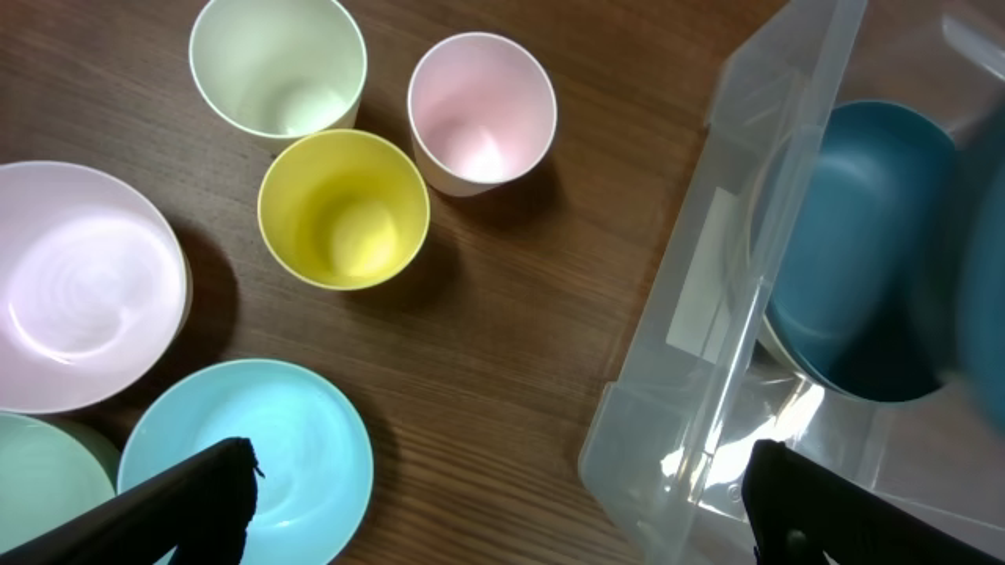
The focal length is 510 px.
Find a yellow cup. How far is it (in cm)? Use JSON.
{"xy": [343, 198], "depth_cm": 31.0}
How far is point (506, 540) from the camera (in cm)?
32.9
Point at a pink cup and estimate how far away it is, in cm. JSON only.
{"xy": [482, 109], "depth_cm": 32.1}
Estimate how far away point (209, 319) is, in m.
0.296
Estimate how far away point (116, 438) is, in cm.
28.3
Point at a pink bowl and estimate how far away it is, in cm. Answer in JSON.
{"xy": [91, 259], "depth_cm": 28.2}
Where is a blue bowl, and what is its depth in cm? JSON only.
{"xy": [259, 399], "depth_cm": 29.8}
